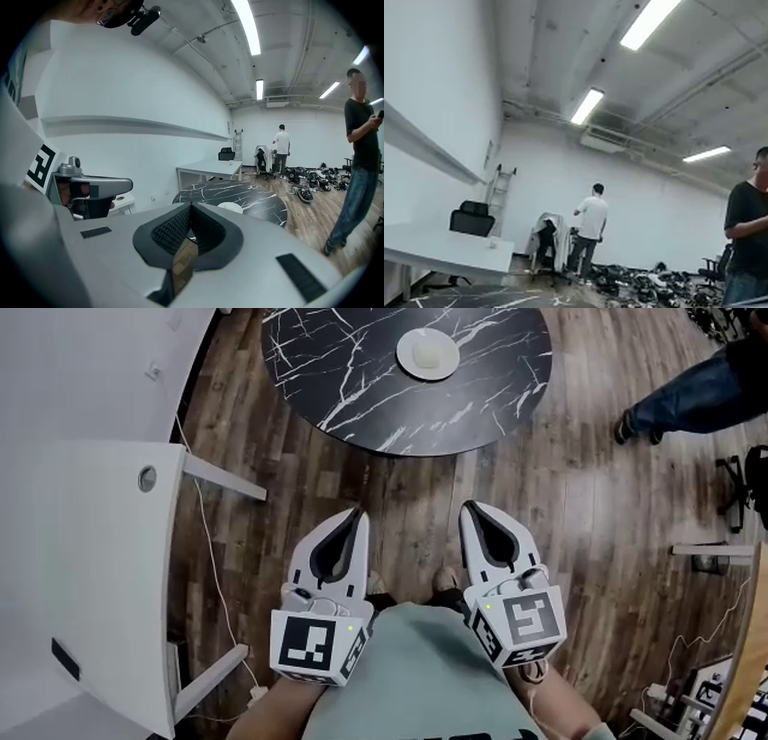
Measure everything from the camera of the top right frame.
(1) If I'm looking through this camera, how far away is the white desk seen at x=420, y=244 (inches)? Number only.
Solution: 43.0
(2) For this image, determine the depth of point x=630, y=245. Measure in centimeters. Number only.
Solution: 479.2
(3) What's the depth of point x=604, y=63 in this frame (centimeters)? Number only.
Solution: 328.3
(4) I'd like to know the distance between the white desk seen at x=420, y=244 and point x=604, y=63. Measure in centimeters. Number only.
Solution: 315.3
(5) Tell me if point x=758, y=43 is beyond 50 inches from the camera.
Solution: Yes.
